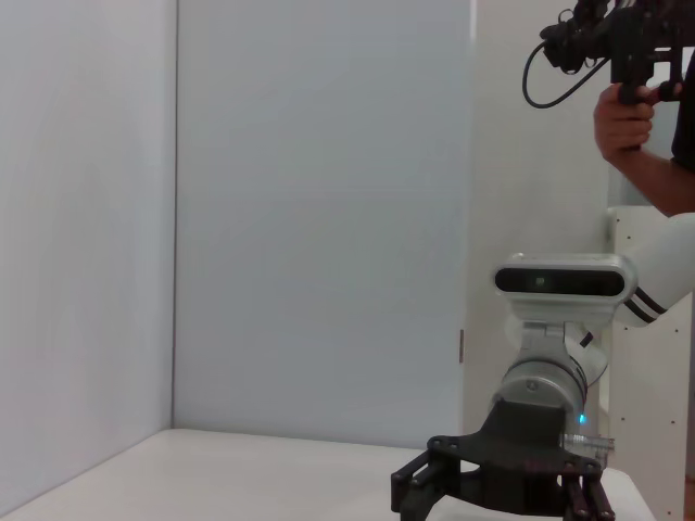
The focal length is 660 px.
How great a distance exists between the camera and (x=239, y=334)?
86.2cm

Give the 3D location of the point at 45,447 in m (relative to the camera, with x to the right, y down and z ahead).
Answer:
(-0.280, 0.175, 0.633)

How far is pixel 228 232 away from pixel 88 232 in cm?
20.4

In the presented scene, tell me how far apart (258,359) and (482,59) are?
0.923 meters

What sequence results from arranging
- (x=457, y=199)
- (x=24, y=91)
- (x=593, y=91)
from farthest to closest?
(x=593, y=91) → (x=457, y=199) → (x=24, y=91)

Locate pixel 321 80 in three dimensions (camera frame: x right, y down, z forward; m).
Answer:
(-0.023, -0.227, 0.822)

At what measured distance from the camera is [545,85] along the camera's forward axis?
1.440 metres

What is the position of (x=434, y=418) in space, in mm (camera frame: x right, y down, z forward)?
(116, 190, 813)

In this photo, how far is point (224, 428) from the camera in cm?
87.3

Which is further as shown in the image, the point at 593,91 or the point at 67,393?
the point at 593,91

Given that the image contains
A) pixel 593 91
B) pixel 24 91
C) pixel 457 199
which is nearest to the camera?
pixel 24 91

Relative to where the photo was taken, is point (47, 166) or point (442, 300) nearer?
point (47, 166)

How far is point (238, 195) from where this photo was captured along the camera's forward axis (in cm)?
85.0

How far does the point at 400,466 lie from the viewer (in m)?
0.760

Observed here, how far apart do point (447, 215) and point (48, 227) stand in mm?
441

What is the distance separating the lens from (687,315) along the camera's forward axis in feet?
4.732

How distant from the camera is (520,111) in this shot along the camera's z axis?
1448 mm

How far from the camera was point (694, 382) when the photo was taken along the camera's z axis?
1473mm

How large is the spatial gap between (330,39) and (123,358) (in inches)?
17.89

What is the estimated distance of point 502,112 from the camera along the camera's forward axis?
4.765 ft

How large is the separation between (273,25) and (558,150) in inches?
32.58

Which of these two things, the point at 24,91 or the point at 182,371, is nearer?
the point at 24,91

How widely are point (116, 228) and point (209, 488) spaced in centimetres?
29.8
